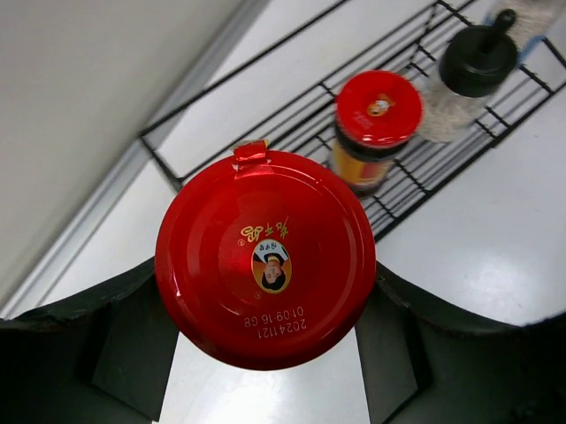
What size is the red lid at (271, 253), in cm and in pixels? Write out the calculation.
Physical size ≈ 6.5 cm
Edges: (188, 337), (343, 182)
Size in pixels = √((343 − 188)² + (337 − 182)²) = 219 px
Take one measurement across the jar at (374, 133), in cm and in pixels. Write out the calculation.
Physical size ≈ 6.1 cm
Edges: (336, 109), (401, 150)
Size in pixels = √((401 − 336)² + (150 − 109)²) = 77 px
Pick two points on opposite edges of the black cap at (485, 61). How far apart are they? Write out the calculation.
Physical size ≈ 5.9 cm
Edges: (469, 27), (497, 86)
Size in pixels = √((497 − 469)² + (86 − 27)²) = 65 px
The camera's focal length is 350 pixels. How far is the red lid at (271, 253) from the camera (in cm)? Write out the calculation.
Depth = focal length × physical size / size in pixels = 350 × 6.5 / 219 = 10.4 cm
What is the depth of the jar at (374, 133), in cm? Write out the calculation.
Depth = focal length × physical size / size in pixels = 350 × 6.1 / 77 = 27.7 cm
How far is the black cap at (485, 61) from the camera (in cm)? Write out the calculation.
Depth = focal length × physical size / size in pixels = 350 × 5.9 / 65 = 31.8 cm
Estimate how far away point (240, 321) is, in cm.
9.8
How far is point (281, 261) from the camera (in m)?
0.100
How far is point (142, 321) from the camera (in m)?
0.100
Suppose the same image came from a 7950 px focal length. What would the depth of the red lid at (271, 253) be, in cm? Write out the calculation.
Depth = focal length × physical size / size in pixels = 7950 × 6.5 / 219 = 236.0 cm
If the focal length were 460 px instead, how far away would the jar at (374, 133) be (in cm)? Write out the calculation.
Depth = focal length × physical size / size in pixels = 460 × 6.1 / 77 = 36.4 cm
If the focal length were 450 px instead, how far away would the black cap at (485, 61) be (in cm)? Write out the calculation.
Depth = focal length × physical size / size in pixels = 450 × 5.9 / 65 = 40.8 cm
